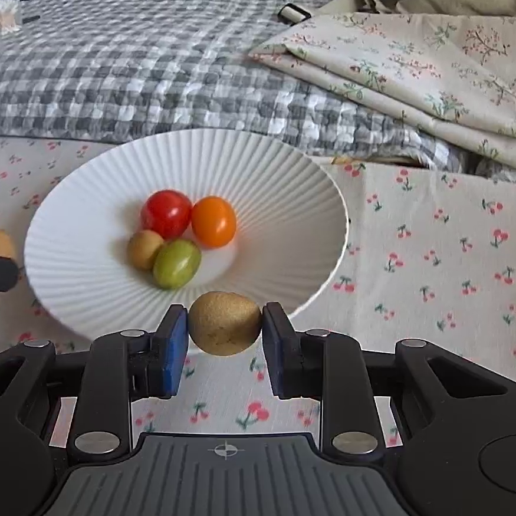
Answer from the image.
Operator: Tell me the move, in the camera's own directions (left/right, up/down, forward/back), that brings the white ribbed plate at (283, 254) to where the orange tomato at (212, 217) is. (in cm)
Robot: left 4.6, up 2.3, forward 2.1
Operator: The orange tomato at (212, 217) doesn't move. Which way, right or left, does the cherry-print cloth at (496, 273) need to travel in the image to reach it?
Robot: left
Operator: Compared to the green fruit at (178, 259), is the cherry-print cloth at (496, 273) more to the left or to the right in this photo?
Robot: right
Operator: To reach the white ribbed plate at (283, 254), which way would the red tomato at (166, 212) need to slide across the image, right or left?
Robot: right
Operator: Is the green fruit at (178, 259) thinner than 7 cm in width? Answer yes or no.
Robot: Yes
